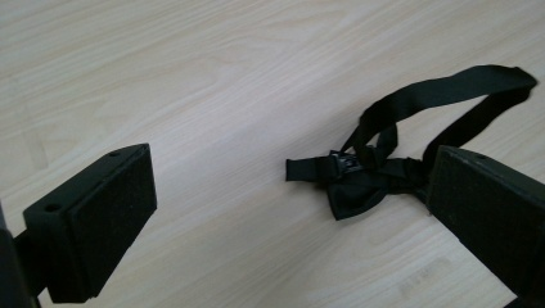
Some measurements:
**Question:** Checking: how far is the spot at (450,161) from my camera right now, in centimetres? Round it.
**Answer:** 8 cm.

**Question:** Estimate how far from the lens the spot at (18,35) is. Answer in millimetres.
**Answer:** 236 mm.

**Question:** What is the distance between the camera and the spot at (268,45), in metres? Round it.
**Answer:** 0.23 m.

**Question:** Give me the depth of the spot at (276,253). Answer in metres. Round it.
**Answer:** 0.18 m.

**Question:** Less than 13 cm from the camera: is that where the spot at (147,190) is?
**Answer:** Yep.

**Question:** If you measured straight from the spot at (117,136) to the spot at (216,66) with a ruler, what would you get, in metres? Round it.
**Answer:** 0.09 m.

